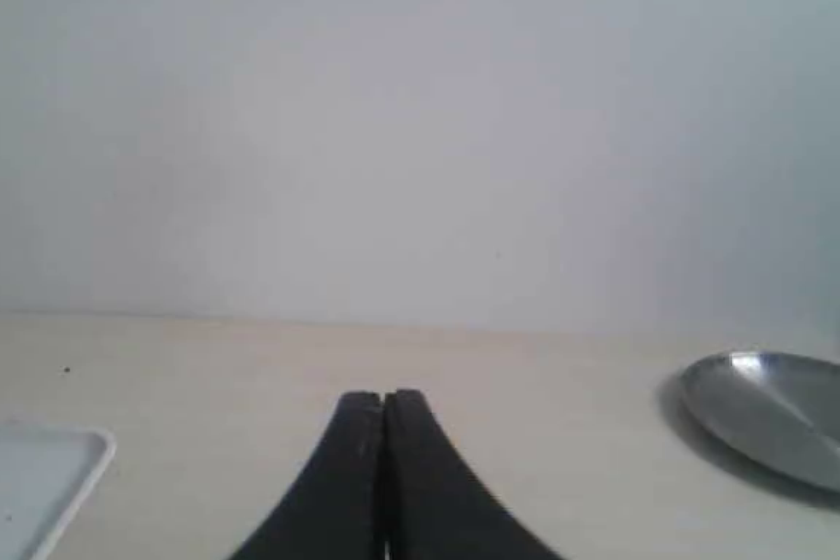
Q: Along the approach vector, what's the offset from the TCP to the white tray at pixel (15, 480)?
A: 290 mm
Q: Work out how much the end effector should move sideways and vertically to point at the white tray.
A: Left: 229 mm, down: 235 mm
